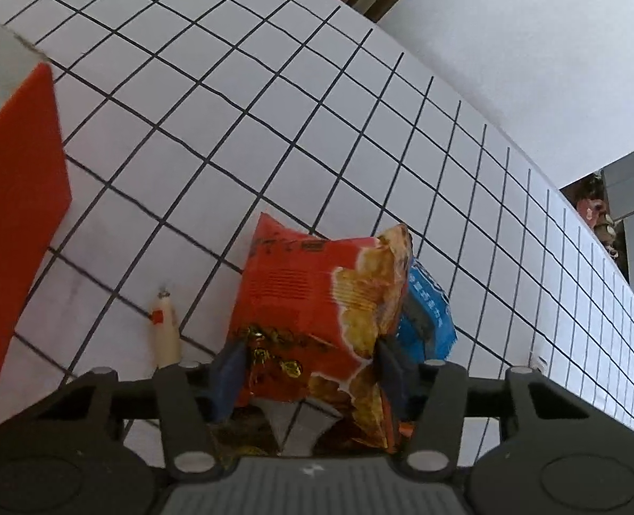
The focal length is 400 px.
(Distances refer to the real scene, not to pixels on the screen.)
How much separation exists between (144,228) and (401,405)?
15.8 centimetres

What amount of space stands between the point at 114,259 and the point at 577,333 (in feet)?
1.413

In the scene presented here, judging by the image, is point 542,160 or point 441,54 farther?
point 542,160

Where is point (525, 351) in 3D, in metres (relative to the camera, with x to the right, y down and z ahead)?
(0.181, 0.082, 0.306)

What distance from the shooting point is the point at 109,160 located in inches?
7.63

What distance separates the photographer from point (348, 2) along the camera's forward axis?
0.787 meters

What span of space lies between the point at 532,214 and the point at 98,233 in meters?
0.384

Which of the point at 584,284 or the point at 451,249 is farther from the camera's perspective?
the point at 584,284

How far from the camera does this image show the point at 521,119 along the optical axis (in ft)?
3.244

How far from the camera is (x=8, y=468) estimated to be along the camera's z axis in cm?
4.6

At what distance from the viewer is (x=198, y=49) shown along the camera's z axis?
0.240 meters

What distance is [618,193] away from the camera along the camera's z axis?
2072 millimetres

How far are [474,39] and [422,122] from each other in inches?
29.18

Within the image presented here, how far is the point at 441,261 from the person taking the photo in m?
0.284

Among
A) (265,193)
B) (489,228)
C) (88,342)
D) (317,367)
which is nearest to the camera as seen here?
(317,367)

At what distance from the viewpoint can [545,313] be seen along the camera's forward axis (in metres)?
0.335

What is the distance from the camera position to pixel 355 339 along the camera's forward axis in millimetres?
135

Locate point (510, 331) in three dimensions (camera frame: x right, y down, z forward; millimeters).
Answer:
(163, 63, 303)

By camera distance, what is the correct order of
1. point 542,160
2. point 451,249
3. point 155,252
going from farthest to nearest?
point 542,160 → point 451,249 → point 155,252

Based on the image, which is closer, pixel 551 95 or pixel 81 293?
pixel 81 293

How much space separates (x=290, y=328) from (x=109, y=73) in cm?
19.6

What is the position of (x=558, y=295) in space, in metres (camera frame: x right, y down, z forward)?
(0.248, 0.040, 0.354)

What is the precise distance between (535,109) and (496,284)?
0.895 m
